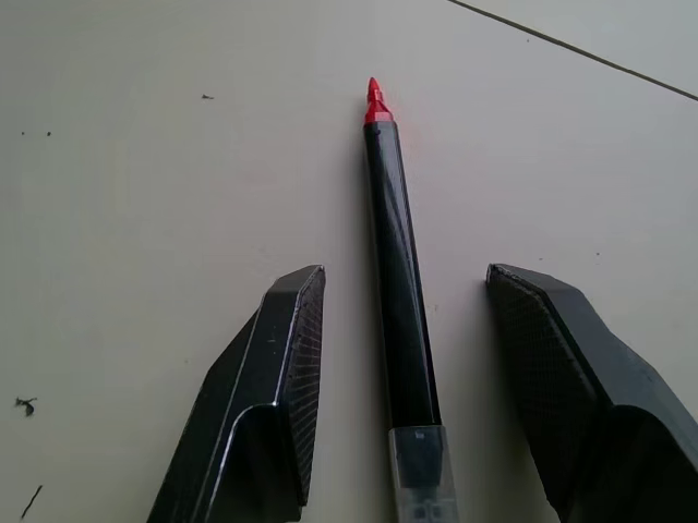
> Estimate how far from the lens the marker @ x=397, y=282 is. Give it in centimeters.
9.5 centimeters.
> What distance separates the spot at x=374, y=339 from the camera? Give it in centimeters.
I'd say 10.6 centimeters.
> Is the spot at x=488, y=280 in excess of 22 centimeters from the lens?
no
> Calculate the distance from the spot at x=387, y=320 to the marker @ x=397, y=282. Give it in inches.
approx 0.3 inches
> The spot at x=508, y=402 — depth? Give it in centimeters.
It's about 9.9 centimeters away.
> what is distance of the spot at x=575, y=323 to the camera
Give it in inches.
The depth is 2.7 inches.
